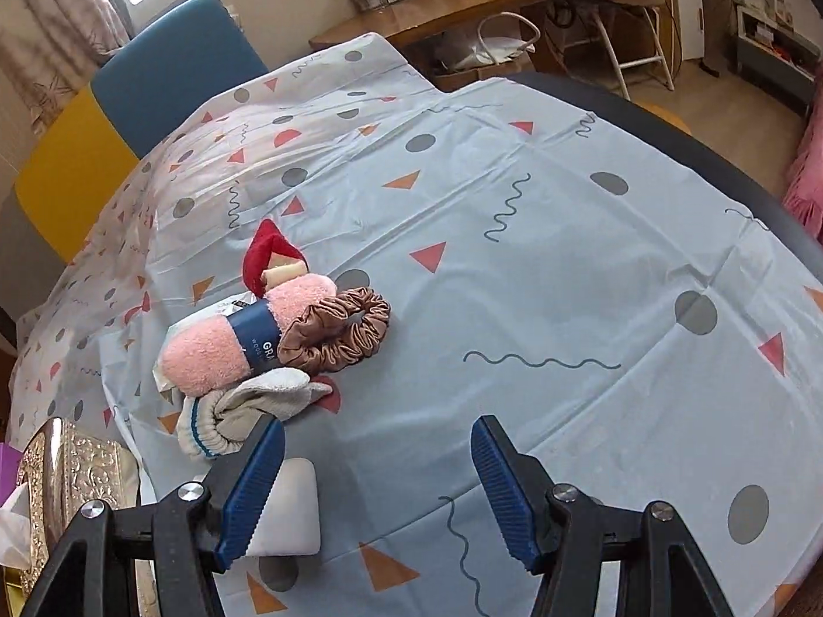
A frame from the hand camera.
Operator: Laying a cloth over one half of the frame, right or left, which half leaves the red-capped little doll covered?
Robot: left
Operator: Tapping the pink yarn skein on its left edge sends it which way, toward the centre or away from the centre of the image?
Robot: toward the centre
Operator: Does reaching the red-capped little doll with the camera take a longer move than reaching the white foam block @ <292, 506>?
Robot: yes
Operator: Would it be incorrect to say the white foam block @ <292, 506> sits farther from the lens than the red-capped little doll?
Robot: yes
